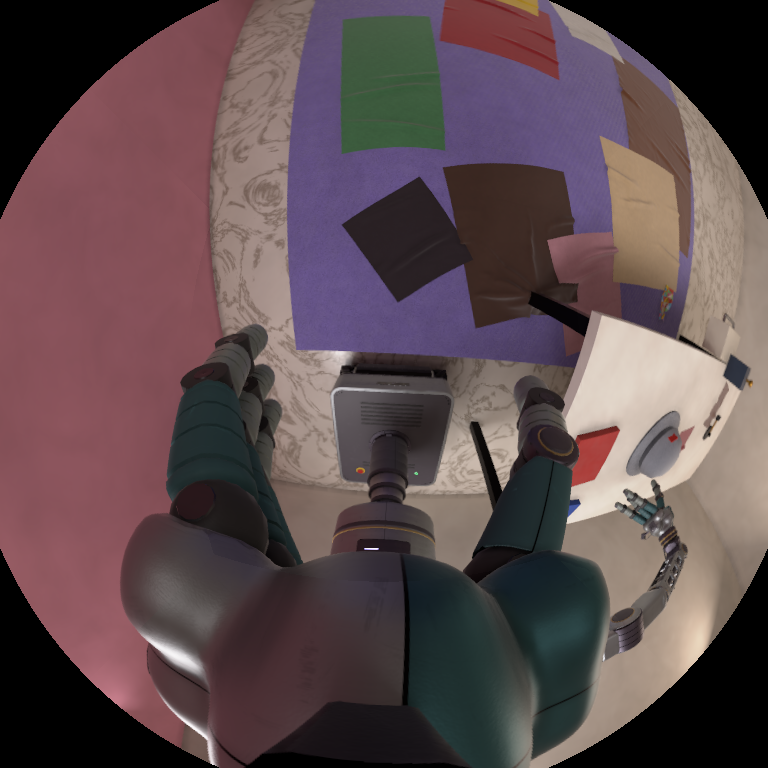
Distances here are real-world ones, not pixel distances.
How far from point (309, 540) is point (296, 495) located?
1.355ft

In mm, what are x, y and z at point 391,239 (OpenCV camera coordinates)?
(25, -486, 751)

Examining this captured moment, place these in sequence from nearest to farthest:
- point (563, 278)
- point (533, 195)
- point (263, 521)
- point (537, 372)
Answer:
point (263, 521) → point (533, 195) → point (563, 278) → point (537, 372)

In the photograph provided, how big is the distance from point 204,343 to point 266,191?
0.83 metres

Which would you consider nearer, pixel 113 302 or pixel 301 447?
pixel 113 302

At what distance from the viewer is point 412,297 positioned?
851 mm

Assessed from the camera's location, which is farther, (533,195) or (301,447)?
(301,447)

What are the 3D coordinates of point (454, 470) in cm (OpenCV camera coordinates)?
(49.7, 61.0, 165.7)

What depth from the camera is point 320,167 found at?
619 mm

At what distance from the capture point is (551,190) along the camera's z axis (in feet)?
1.90

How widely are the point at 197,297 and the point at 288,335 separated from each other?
21.31 inches

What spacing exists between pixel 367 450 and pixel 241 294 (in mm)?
1042

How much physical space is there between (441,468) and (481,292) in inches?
48.77

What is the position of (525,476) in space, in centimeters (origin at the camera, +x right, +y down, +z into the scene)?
(6.6, 4.3, 10.0)

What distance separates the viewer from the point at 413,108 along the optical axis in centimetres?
48.1

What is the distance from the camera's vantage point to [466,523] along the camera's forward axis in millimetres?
1562

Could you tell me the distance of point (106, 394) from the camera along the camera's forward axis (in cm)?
49.5

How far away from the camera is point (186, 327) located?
92.5cm

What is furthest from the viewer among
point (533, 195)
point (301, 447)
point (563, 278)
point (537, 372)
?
point (301, 447)

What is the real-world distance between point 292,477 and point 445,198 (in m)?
2.02

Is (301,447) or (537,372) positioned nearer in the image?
(537,372)

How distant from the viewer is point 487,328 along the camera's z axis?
88.6cm

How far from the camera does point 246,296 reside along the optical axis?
1122 millimetres
